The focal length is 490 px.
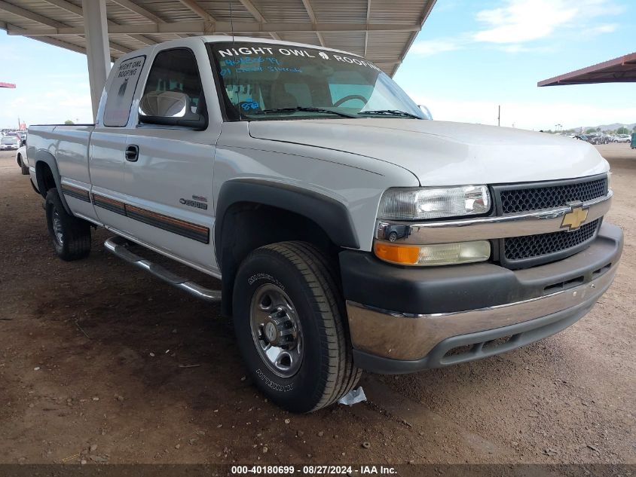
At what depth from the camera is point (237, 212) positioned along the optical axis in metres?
2.79

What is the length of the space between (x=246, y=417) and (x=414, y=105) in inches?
102

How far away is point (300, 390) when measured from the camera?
243 cm

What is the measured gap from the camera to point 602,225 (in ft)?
9.67

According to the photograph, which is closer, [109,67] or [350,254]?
[350,254]

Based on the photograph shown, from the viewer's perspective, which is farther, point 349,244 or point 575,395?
point 575,395

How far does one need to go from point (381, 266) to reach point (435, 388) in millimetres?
1242

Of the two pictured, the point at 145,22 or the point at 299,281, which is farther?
the point at 145,22

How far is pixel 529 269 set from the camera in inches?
86.8

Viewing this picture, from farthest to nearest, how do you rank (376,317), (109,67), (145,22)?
1. (145,22)
2. (109,67)
3. (376,317)

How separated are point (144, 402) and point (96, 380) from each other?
0.44 m

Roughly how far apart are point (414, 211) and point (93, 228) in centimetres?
665

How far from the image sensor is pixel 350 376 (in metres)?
2.35

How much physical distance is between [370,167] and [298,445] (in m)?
1.34

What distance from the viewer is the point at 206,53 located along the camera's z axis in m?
3.17

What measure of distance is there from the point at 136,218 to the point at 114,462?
1.98 metres

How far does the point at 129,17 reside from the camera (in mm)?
15394

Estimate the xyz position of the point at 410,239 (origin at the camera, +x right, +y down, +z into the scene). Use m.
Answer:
(0.36, 0.00, 1.95)

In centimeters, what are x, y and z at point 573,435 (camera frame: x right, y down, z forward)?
(126, 97, 243)

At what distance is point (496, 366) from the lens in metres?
3.11

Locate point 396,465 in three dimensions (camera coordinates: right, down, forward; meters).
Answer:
(0.35, 1.02, 2.22)

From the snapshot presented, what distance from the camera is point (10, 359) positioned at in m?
3.23

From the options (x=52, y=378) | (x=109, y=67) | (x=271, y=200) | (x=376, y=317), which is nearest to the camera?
(x=376, y=317)
